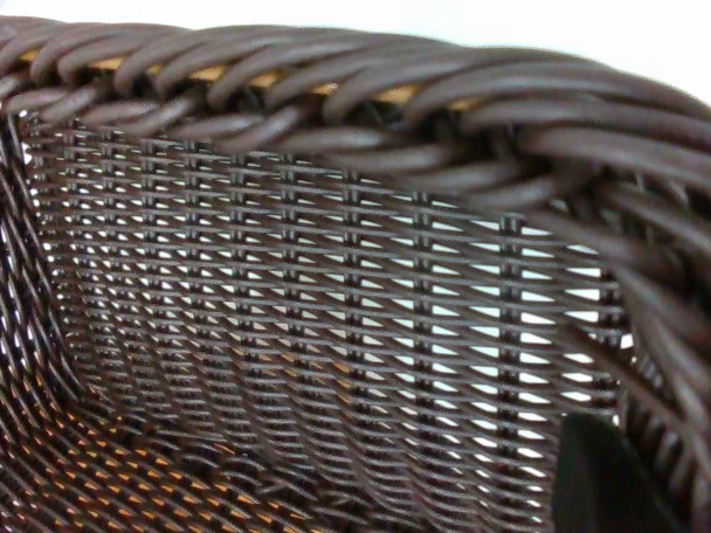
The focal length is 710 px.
From where the picture was taken, point [509, 11] is about 0.340 metres away.
The depth at point [313, 12] is 0.414 metres.
The z-distance from the camera to point [218, 14] is 0.465 metres.
The range from the camera to point [628, 48] is 0.311 metres.
